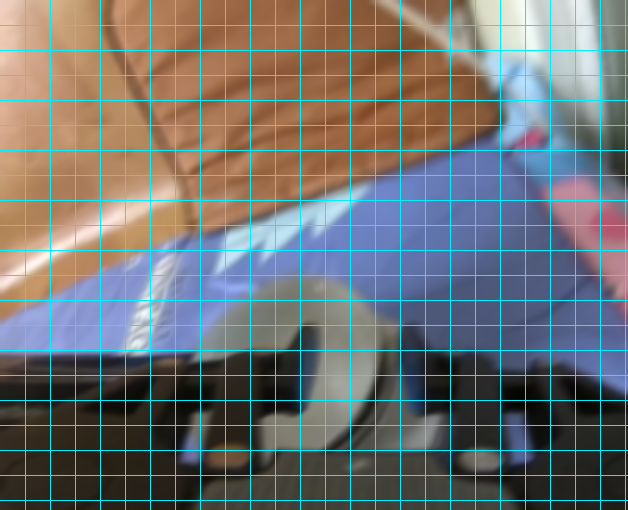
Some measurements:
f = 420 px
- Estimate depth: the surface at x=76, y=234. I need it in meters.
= 0.566
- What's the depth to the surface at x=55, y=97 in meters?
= 0.438
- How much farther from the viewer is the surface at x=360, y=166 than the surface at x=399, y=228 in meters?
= 0.087
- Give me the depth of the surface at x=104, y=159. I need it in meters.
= 0.500
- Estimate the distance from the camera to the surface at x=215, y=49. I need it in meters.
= 0.397
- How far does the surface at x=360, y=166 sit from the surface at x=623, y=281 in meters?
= 0.268
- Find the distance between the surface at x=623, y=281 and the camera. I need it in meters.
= 0.189
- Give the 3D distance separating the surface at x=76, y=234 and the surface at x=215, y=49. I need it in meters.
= 0.354
